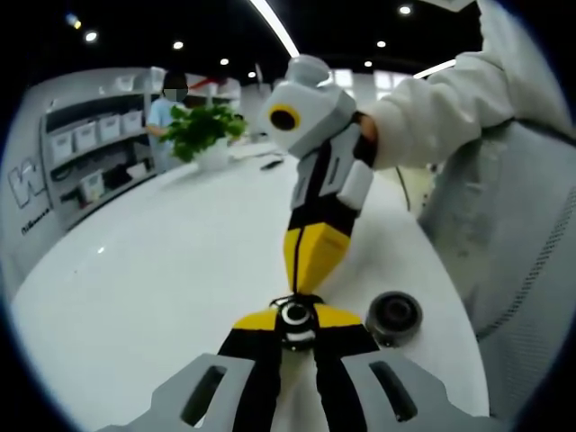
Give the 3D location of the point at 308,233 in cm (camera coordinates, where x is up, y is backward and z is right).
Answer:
(-0.8, -12.5, 1.0)

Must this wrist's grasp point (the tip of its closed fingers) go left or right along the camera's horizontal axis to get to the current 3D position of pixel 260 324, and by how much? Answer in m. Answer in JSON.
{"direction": "left", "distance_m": 0.020}

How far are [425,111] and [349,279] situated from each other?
7.94 inches

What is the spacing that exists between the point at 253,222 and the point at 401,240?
8.29 inches

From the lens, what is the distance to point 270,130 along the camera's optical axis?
0.161 metres

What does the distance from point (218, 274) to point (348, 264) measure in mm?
138

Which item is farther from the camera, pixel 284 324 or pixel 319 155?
pixel 319 155

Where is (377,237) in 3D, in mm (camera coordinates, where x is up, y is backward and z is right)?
(-20, -220, 105)

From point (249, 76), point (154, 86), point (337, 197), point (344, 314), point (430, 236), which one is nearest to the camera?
point (344, 314)

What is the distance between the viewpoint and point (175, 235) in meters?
0.273

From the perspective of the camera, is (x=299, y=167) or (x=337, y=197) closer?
(x=337, y=197)

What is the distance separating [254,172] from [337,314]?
1.836 ft

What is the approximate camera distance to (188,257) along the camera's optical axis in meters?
0.218

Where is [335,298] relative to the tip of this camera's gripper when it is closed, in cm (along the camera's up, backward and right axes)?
(-0.7, -3.5, 3.3)

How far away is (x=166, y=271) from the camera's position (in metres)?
0.194

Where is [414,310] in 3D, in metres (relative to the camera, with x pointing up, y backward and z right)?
(-0.064, -0.105, 0.087)

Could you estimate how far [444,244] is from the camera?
19.1 cm

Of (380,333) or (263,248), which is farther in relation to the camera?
(263,248)

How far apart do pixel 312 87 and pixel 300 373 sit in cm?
21.3

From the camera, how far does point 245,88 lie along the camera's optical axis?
4193 millimetres

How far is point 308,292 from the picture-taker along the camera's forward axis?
0.121 meters

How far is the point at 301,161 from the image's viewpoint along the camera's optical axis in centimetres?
19.4

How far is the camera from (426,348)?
0.089m

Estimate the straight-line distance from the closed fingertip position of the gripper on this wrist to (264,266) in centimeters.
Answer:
8.8

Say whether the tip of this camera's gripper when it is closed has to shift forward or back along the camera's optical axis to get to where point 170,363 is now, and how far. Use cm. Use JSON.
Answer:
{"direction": "back", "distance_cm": 2.2}

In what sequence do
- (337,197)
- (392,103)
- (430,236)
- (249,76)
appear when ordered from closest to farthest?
1. (337,197)
2. (392,103)
3. (430,236)
4. (249,76)

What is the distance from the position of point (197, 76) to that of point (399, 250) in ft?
14.773
